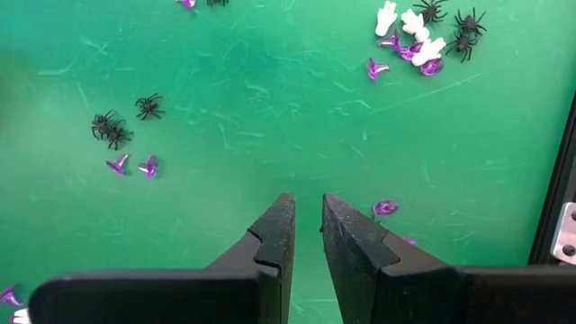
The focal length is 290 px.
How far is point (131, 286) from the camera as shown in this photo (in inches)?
1.41

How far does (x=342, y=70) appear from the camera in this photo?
0.997 feet

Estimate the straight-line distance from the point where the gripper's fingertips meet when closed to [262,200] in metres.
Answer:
0.188

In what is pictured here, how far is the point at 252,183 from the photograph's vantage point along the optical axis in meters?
0.297

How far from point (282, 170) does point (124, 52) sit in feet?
0.737

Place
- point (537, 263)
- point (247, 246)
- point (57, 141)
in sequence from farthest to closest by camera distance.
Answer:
point (57, 141)
point (537, 263)
point (247, 246)

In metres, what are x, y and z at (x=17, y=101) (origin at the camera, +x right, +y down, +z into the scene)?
(-0.307, -0.068, 0.333)

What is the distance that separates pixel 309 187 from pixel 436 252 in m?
0.134

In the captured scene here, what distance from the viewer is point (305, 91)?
30.4cm

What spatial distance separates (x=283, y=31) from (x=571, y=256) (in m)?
0.335

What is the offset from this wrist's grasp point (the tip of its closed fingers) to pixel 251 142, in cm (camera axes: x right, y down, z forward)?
(-4.5, -3.7, 19.3)

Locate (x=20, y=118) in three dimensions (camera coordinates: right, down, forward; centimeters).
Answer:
(-30.1, -4.8, 33.0)

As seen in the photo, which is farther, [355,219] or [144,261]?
[144,261]

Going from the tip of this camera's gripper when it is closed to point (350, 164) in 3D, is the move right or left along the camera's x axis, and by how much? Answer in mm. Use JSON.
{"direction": "right", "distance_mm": 54}

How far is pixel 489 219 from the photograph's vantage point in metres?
0.273

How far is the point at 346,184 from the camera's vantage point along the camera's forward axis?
28.9cm

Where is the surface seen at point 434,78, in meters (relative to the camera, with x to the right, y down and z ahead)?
(0.151, -0.082, 0.294)

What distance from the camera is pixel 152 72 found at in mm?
323

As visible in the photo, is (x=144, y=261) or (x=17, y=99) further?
(x=17, y=99)

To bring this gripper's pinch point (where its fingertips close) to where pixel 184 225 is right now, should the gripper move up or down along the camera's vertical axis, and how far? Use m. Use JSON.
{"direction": "down", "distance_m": 0.047}

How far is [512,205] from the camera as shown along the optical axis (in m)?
0.273

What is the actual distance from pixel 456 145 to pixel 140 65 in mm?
344

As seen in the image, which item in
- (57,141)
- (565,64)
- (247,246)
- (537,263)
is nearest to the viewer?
(247,246)

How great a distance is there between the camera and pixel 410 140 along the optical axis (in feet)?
0.946

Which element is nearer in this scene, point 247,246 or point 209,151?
point 247,246

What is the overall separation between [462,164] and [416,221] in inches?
2.83
